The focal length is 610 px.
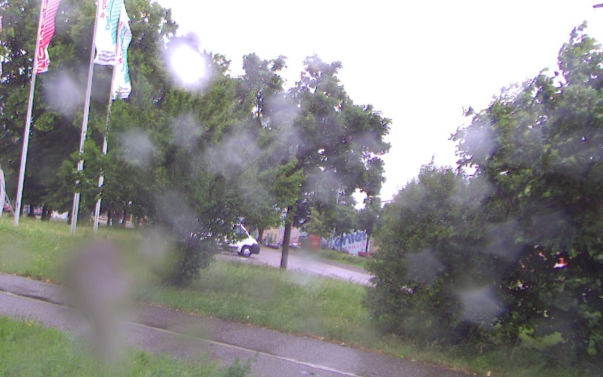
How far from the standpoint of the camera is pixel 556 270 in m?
9.88

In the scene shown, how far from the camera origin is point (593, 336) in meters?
9.17

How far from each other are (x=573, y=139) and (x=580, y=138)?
2.14ft

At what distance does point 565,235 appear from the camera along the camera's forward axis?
32.3ft

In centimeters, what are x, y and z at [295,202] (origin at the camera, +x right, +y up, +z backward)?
(-16, -32, -1416)

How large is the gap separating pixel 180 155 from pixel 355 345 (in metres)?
4.81

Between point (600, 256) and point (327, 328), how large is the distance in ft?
13.2

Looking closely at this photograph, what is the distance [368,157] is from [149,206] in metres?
10.7

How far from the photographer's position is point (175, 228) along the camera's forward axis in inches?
523

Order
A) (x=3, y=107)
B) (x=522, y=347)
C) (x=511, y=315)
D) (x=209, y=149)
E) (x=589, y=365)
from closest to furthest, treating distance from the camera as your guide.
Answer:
(x=589, y=365), (x=511, y=315), (x=522, y=347), (x=209, y=149), (x=3, y=107)

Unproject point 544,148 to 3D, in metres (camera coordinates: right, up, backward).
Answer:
(3.35, 0.51, -9.10)

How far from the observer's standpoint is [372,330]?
10839mm

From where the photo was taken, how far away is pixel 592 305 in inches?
370

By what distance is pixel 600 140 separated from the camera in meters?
8.81

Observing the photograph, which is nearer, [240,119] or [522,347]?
[522,347]

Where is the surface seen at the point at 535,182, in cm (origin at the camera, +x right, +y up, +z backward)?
(322, 5, -903)

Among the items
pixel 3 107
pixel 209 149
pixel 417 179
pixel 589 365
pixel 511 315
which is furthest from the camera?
pixel 3 107

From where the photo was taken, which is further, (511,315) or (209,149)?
(209,149)

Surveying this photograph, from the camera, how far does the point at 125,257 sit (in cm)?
1746

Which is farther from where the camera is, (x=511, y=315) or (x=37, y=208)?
(x=37, y=208)

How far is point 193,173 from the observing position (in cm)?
1371

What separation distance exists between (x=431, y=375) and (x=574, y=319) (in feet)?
8.65

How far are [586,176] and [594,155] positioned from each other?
0.34 metres
